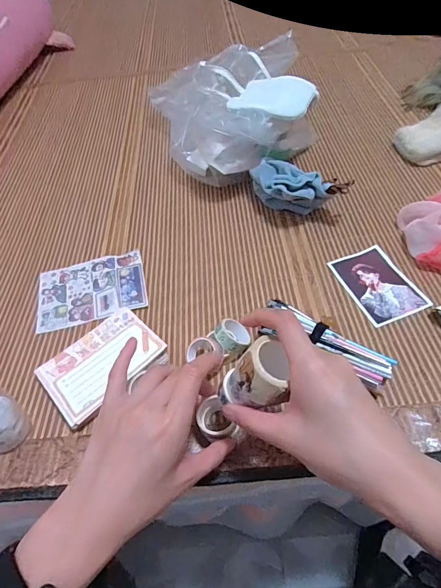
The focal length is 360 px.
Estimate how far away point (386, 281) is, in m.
0.440
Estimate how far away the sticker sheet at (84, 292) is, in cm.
47.2
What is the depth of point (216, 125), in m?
0.565
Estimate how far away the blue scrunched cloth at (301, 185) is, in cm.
51.4
